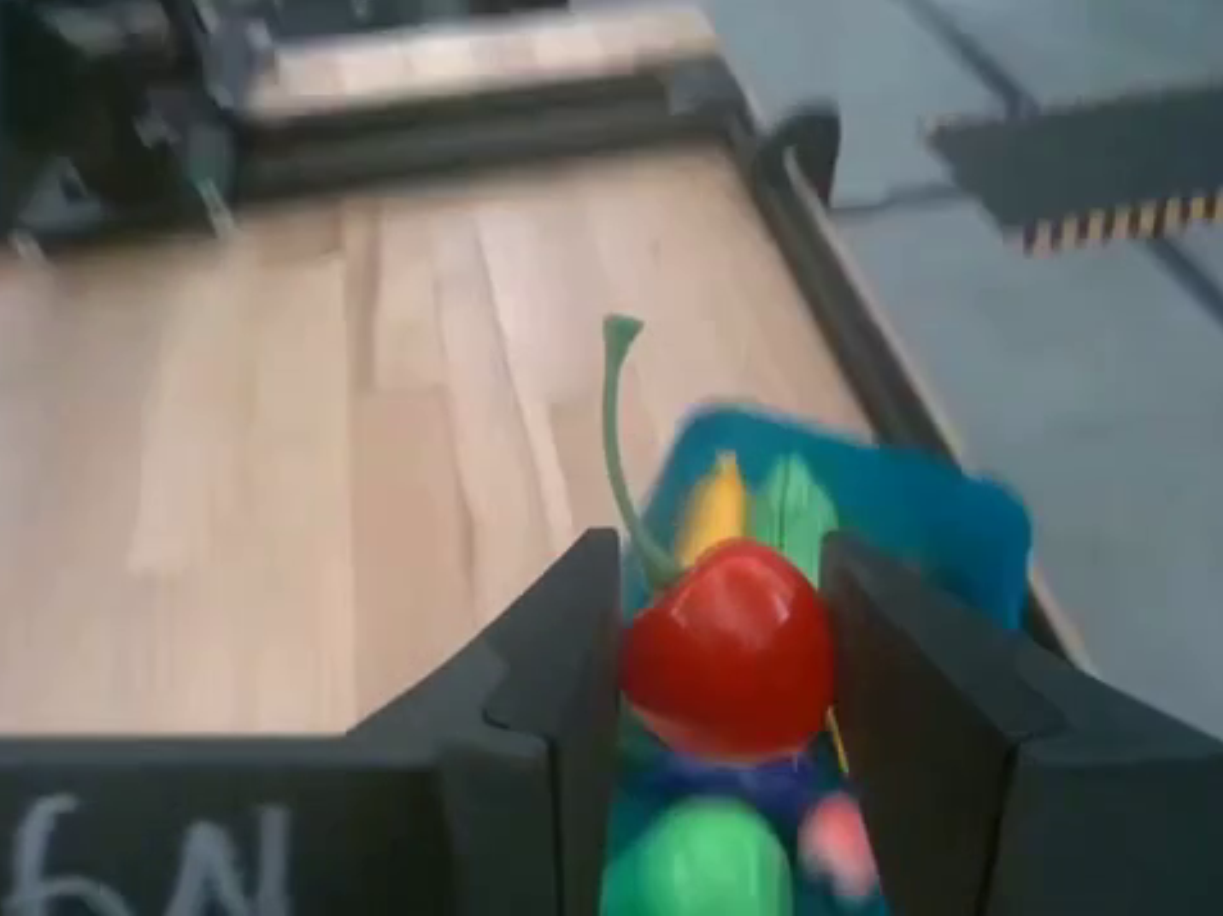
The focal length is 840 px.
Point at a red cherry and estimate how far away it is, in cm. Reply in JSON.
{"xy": [726, 647], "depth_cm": 9.5}
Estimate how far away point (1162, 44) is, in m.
2.461
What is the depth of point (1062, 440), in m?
1.544
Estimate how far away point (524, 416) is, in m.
0.407
